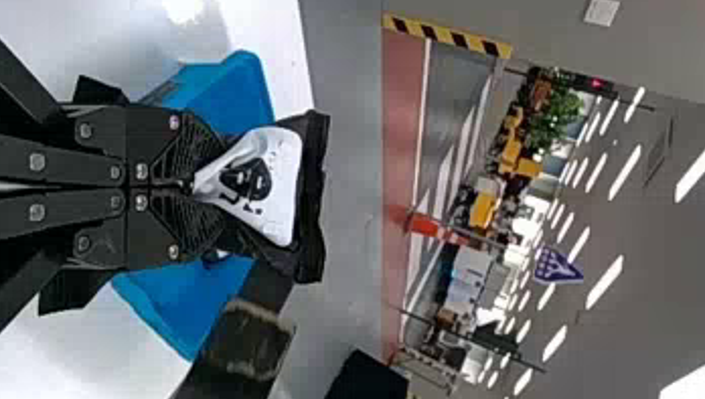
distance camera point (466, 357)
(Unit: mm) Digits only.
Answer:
7928
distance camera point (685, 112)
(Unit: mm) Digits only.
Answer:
5218
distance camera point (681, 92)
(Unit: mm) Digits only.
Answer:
2081
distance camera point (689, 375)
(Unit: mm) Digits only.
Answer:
3039
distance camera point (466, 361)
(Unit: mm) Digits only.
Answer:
7898
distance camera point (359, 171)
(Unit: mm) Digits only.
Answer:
3212
